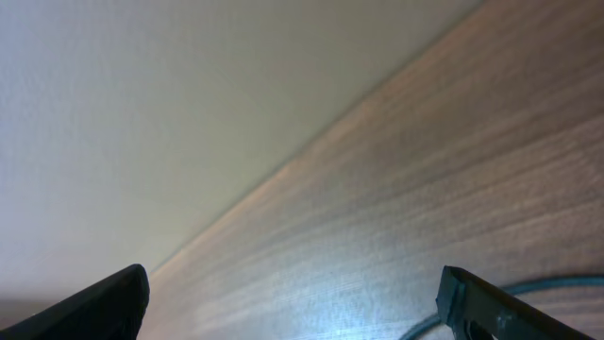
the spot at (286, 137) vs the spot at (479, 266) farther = spot at (286, 137)
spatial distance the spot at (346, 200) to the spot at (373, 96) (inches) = 4.4
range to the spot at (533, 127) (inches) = 7.5
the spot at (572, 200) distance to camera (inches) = 6.5
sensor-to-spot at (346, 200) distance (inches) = 11.8
